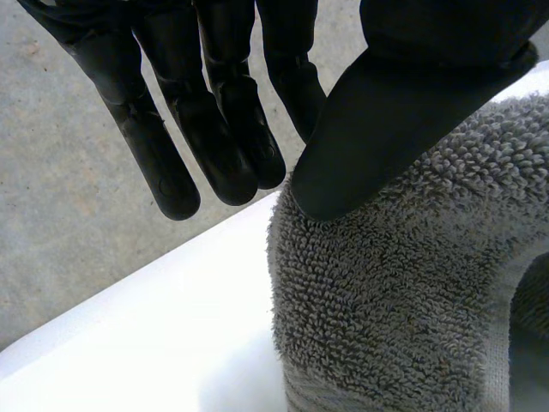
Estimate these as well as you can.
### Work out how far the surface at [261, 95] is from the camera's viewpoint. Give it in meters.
Approx. 0.693 m

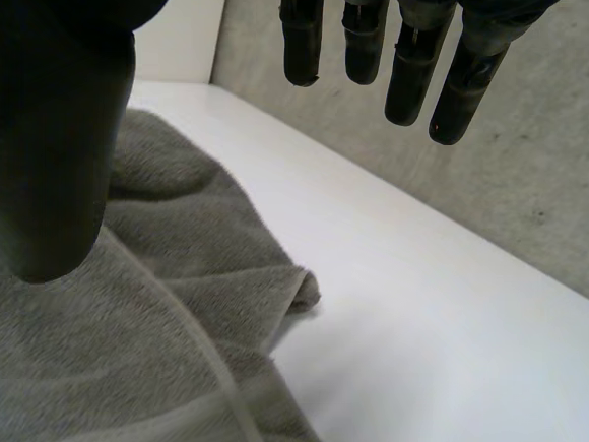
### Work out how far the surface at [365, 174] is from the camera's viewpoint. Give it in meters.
Approx. 0.763 m

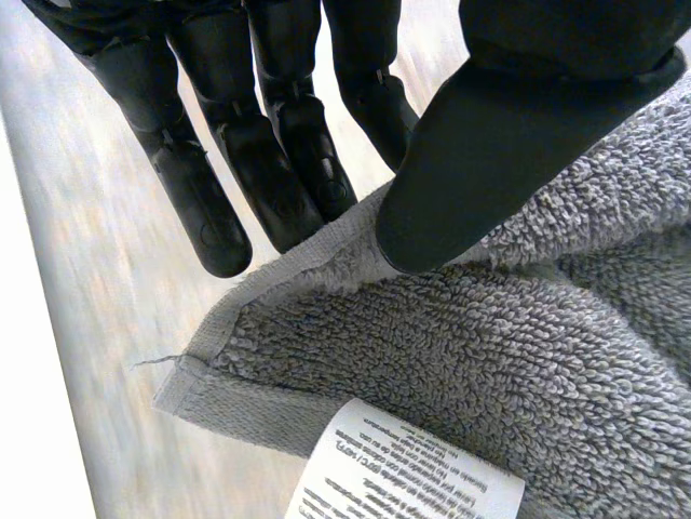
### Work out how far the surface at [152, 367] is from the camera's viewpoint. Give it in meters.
Approx. 0.533 m

